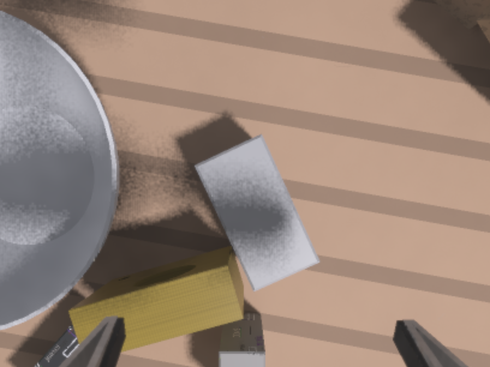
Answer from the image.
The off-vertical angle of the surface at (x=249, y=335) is 0 degrees.
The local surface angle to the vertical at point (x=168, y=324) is 90 degrees.
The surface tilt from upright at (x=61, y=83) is 28 degrees.
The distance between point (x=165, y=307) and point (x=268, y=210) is 7 cm.
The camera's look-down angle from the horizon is 90 degrees.
